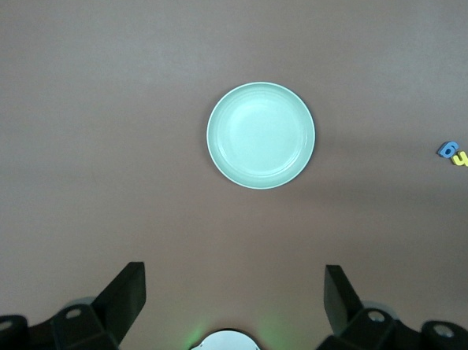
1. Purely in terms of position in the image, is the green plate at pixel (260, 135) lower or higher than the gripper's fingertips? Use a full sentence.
The green plate at pixel (260, 135) is higher in the image.
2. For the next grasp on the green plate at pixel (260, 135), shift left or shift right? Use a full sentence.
Relative to the end effector, the green plate falls on the right.
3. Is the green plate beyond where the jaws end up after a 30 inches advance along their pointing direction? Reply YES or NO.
NO
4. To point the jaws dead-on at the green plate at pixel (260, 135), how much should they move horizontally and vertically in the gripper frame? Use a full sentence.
The alignment correction needed for the green plate at pixel (260, 135) in the tool frame is 0.8 inches to the right and 3.2 inches up.
